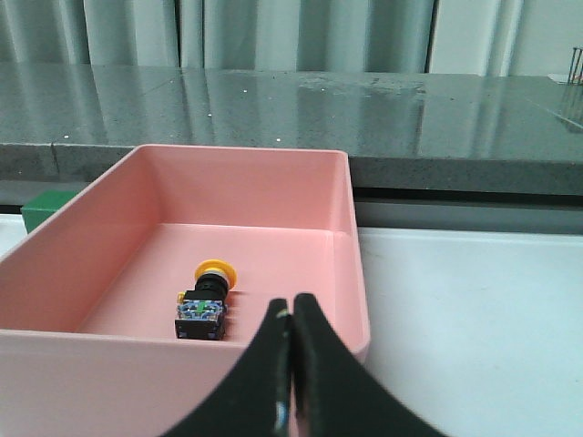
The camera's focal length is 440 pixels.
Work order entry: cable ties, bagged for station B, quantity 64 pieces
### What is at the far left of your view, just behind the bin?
It is a green object, partly hidden by the bin.

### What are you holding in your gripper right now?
Nothing visible.

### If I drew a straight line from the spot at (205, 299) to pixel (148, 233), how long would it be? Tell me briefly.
It comes to 0.200 m.

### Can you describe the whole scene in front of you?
An open pink bin sits on a white surface, with a small black object that has a yellow round end lying inside it. Behind it is a dark, glossy stone-like surface, with pale vertical panels or folds at the back. Dark gripper fingers reach in from the bottom of the view.

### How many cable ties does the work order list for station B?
The work order lists 64 pieces.

